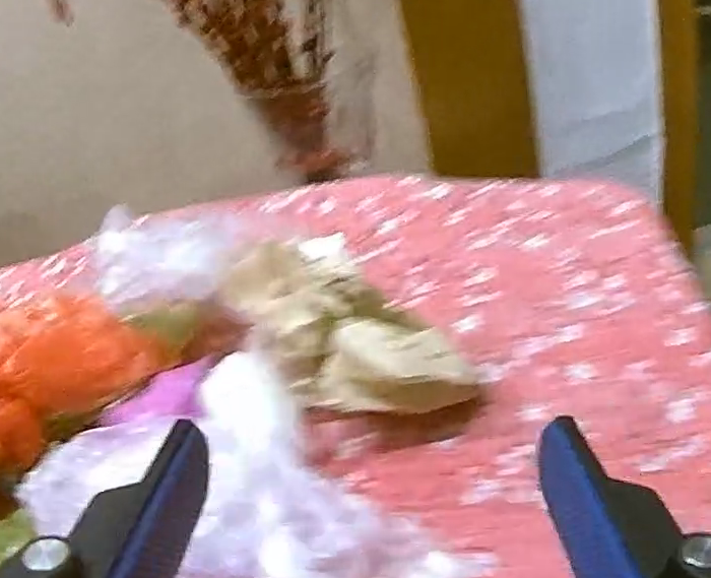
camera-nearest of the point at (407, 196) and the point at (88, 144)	the point at (407, 196)
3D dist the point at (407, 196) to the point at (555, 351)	5.7 in
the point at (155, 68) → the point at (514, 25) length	20.8 in
